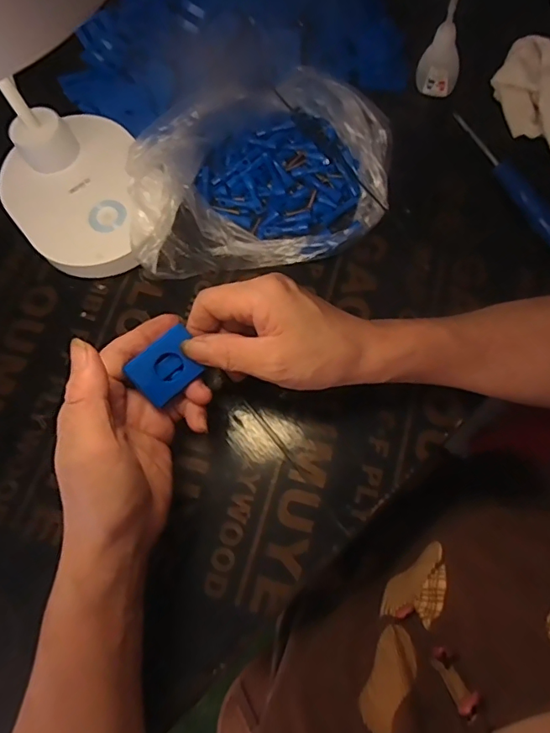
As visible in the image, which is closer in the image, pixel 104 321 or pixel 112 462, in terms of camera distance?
pixel 112 462

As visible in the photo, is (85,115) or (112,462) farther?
(85,115)

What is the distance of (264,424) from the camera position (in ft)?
1.217

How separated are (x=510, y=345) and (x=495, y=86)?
10.34 inches

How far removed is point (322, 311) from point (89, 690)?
0.757 ft

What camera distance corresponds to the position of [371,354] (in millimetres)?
304

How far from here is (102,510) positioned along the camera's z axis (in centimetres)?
26.1

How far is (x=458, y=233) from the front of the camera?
15.43 inches

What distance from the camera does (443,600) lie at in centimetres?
27.2

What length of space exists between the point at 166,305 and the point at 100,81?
0.230 metres

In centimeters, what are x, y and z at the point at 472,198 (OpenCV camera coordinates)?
(16.4, -13.9, 39.5)

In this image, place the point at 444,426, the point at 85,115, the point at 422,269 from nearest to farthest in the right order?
the point at 444,426 < the point at 422,269 < the point at 85,115

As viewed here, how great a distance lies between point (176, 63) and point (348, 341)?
1.124ft

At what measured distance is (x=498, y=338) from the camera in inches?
12.23

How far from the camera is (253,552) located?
34.6cm

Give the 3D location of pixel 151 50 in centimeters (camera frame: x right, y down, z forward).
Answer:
(-11.5, -29.7, 46.1)

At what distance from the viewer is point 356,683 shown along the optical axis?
0.846ft

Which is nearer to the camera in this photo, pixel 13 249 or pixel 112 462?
pixel 112 462

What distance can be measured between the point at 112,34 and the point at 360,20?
0.238 m

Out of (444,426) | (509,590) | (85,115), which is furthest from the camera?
(85,115)

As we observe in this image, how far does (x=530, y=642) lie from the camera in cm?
21.8

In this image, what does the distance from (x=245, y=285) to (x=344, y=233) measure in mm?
127

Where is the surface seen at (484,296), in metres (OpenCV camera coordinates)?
(0.163, -0.054, 0.374)
